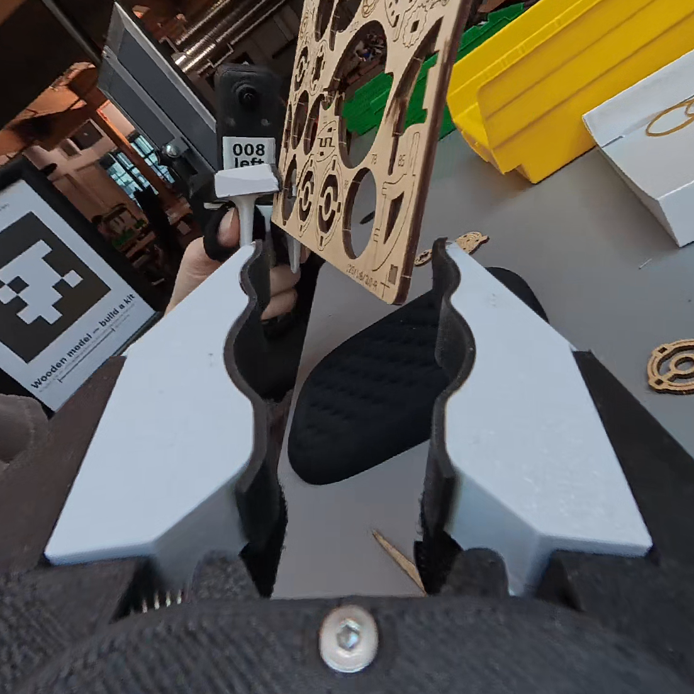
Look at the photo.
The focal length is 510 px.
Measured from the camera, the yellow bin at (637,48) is 36.2 cm away.
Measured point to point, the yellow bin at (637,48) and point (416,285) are 25.4 cm apart.
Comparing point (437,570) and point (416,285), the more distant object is point (416,285).
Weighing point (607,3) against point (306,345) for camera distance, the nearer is point (607,3).
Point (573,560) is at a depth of 6.4 cm.
